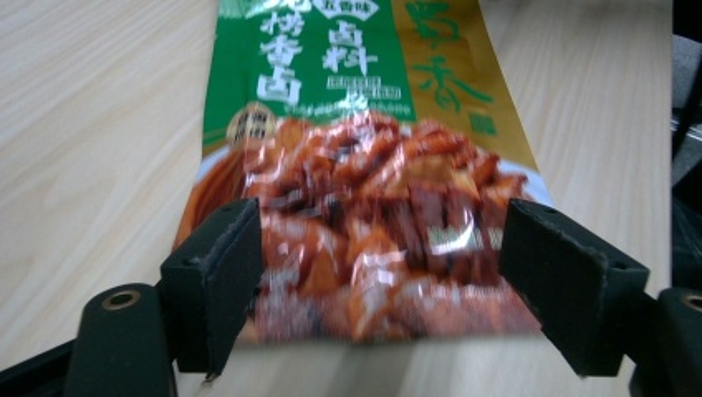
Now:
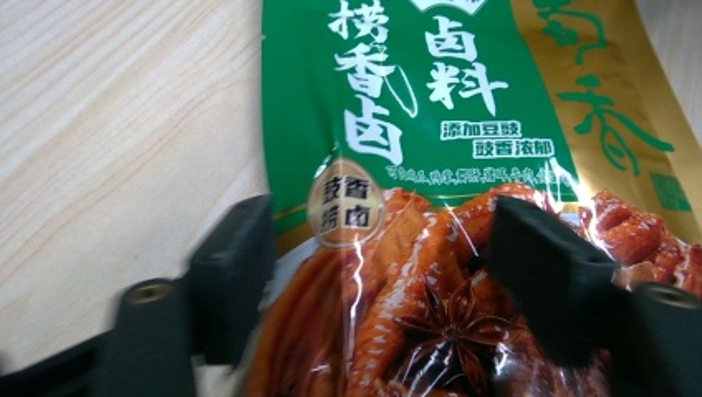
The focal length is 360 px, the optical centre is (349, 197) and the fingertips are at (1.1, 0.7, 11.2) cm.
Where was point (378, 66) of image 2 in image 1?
[290, 49]
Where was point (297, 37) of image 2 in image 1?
[238, 33]
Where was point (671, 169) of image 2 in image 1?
[486, 111]
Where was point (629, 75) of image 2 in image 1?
[470, 57]
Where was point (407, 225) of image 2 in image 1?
[290, 137]
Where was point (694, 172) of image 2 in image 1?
[503, 114]
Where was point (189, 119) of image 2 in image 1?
[165, 82]
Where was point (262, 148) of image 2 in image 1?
[205, 100]
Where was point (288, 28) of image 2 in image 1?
[234, 28]
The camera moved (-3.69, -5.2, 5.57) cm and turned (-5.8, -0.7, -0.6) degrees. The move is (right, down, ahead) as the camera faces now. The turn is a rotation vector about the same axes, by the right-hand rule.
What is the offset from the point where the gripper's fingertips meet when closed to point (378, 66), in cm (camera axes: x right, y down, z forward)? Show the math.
Same point in image 1: (290, 49)
Lens distortion: small
Corrected for the turn = (290, 49) rotated by (5.8, 0.7, 0.6) degrees = (294, 4)
Disparity in x = 294 - 378 = -84 px
Pixels from centre = 294 - 349 = -55 px
Depth = (focal length · move right - pixels from centre · move ahead) / disparity = (360 · (-3.69) - (-55) · 5.57) / (-84) = (-1328.4 - (-306.35)) / (-84) = -1022.05 / (-84) = 12.2 cm
Right of the camera = (x - centre x) · depth / focal length = (378 - 349) · 12.2 / 360 = 1.0 cm
Down from the camera = (y - centre y) · depth / focal length = (66 - 197) · 12.2 / 360 = -4.4 cm
Offset = (right, down, depth) - fingertips = (1.0, -4.4, 12.2) - (1.1, 0.7, 11.2) = (-0.1, -5.1, 1.0) cm
Between the fingers? no
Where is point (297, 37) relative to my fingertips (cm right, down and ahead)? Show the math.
Same point in image 1: (238, 33)
Lens distortion: small
Corrected for the turn = (238, 33) rotated by (5.8, 0.7, 0.6) degrees = (239, -14)
Disparity in x = 239 - 297 = -58 px
Pixels from centre = 239 - 349 = -110 px
Depth = (focal length · move right - pixels from centre · move ahead) / disparity = (360 · (-3.69) - (-110) · 5.57) / (-58) = (-1328.4 - (-612.7)) / (-58) = -715.7 / (-58) = 12.3 cm
Right of the camera = (x - centre x) · depth / focal length = (297 - 349) · 12.3 / 360 = -1.8 cm
Down from the camera = (y - centre y) · depth / focal length = (37 - 197) · 12.3 / 360 = -5.5 cm
Offset = (right, down, depth) - fingertips = (-1.8, -5.5, 12.3) - (1.1, 0.7, 11.2) = (-2.9, -6.2, 1.1) cm
Between the fingers? no
